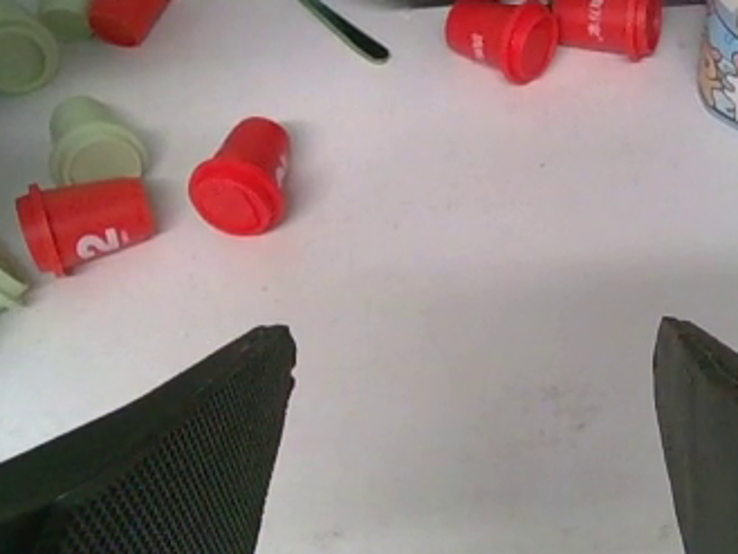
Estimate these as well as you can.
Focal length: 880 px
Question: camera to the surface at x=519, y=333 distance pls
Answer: Depth: 318mm.

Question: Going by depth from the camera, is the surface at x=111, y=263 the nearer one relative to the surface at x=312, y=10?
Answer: yes

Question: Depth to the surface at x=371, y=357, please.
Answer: Looks like 321mm.

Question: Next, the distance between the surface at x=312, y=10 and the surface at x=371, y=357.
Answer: Best guess: 191mm.

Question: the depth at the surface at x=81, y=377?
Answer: It's 331mm away.

